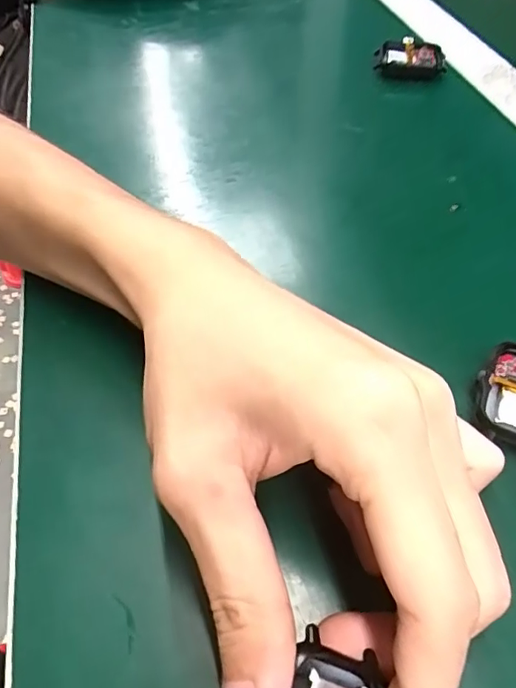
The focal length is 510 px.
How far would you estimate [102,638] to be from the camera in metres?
0.154

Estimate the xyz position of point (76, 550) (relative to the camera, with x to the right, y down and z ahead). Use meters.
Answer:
(-0.061, 0.070, 0.172)

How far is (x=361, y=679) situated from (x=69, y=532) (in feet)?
0.342

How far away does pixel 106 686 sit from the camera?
146mm

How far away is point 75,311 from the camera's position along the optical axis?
223 millimetres

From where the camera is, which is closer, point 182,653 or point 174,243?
point 182,653

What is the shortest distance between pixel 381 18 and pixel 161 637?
655mm

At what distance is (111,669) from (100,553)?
0.034 m

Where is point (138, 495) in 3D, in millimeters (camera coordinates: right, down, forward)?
(-42, 53, 180)

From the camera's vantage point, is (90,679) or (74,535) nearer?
(90,679)

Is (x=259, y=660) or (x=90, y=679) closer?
(x=259, y=660)

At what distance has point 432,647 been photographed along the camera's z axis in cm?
11.5

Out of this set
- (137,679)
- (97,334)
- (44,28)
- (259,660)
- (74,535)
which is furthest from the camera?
(44,28)

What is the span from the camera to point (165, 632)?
154 millimetres

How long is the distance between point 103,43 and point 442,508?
415 millimetres

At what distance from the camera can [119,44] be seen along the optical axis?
15.31 inches

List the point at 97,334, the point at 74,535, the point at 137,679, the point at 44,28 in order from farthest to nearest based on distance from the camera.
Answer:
the point at 44,28
the point at 97,334
the point at 74,535
the point at 137,679

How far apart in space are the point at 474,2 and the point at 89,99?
0.387 m

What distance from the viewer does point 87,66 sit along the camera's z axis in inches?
14.57

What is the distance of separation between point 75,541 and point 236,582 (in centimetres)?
7.6

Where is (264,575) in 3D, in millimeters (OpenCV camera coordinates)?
(2, 58, 127)

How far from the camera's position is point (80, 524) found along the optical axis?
0.583 ft

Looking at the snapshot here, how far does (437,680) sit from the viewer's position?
0.381 ft
